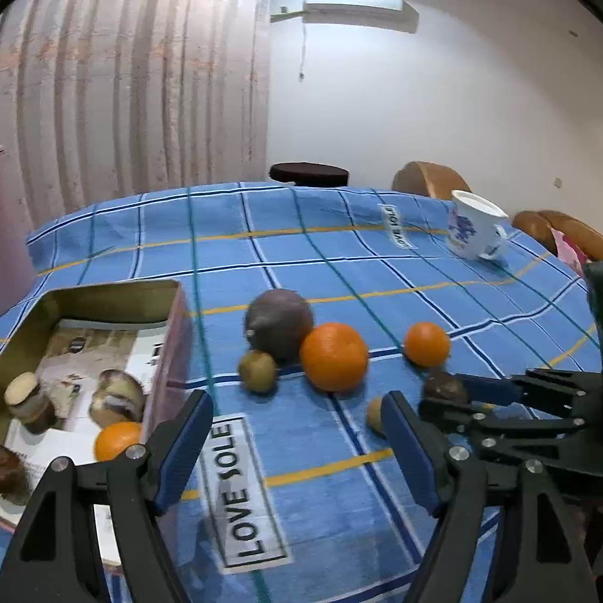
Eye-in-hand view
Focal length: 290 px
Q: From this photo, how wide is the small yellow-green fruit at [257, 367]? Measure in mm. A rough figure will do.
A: about 25 mm
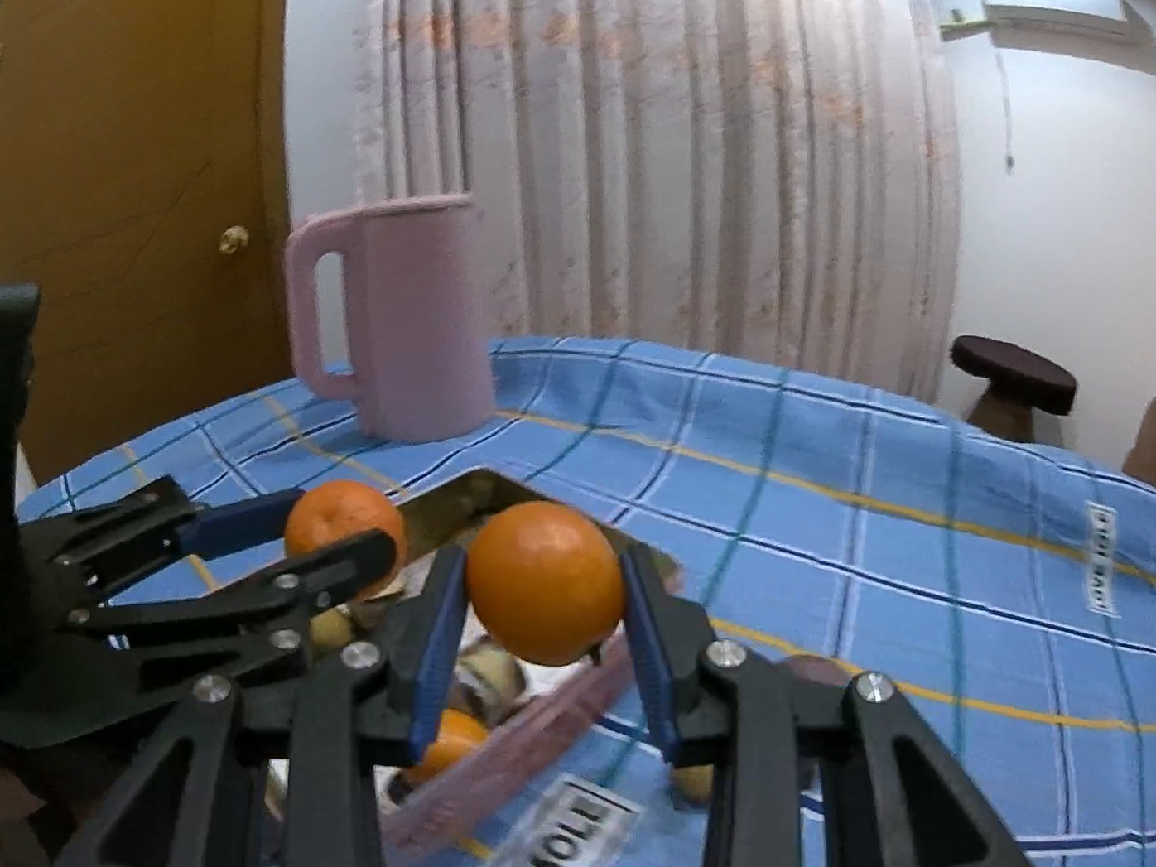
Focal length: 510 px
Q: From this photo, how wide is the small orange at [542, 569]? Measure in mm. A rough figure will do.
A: about 34 mm
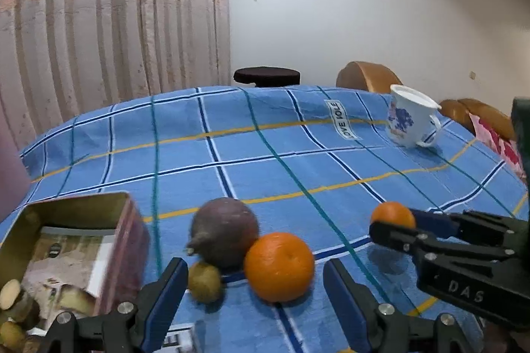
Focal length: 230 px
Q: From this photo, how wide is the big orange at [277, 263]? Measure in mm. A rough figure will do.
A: about 44 mm
